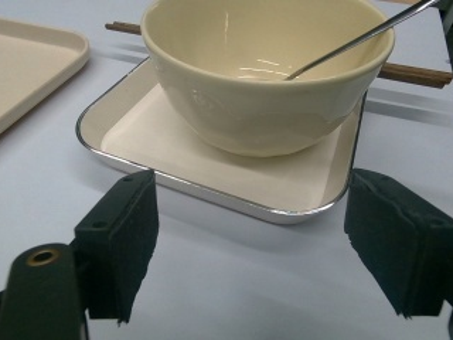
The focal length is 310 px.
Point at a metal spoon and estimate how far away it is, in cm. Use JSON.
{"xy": [300, 71], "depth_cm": 18.9}
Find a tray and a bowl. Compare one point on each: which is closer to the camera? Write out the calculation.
Tray: pixel (282, 189), depth ≈ 16.4 cm
Bowl: pixel (227, 46), depth ≈ 20.2 cm
Comparison: 16.4 < 20.2
Closer to the camera: tray
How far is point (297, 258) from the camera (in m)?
0.14
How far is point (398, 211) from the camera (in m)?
0.07
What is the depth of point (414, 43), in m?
0.28
